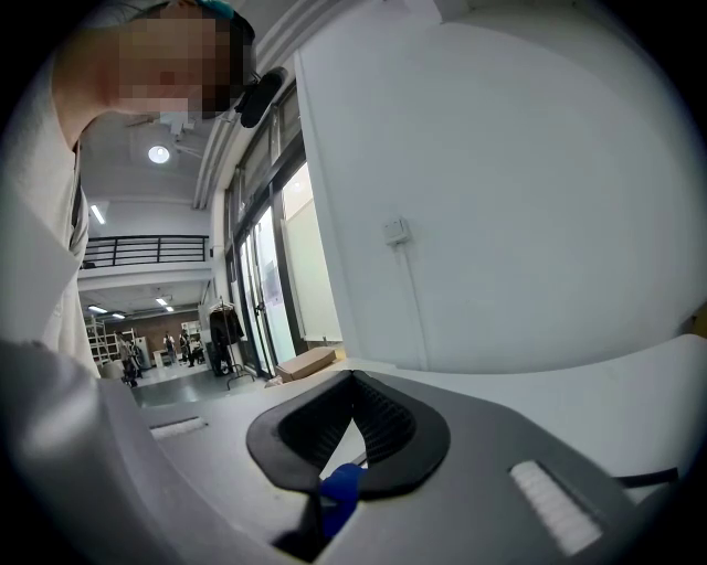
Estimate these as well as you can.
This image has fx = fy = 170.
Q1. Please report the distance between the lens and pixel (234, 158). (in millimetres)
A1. 2724 mm.

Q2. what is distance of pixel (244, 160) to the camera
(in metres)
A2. 2.823 m.

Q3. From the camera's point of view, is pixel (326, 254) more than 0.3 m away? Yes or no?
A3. Yes.

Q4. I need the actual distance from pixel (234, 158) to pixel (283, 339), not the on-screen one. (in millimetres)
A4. 4035 mm.

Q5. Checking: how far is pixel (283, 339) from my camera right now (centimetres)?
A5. 178.7 cm.

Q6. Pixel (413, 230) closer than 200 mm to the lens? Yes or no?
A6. No.

